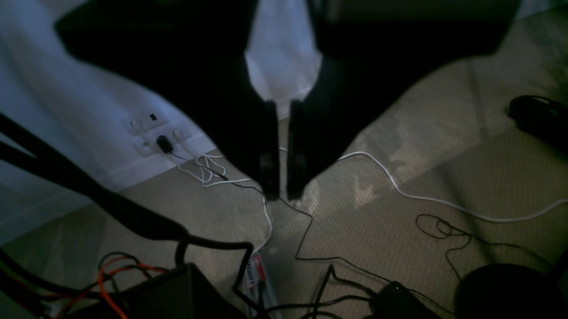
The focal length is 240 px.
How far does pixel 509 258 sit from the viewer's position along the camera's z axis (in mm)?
290

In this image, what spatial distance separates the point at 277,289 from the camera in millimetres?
325

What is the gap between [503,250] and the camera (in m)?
0.30

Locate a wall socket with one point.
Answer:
[155,133]

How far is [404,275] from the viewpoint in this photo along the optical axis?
0.996ft
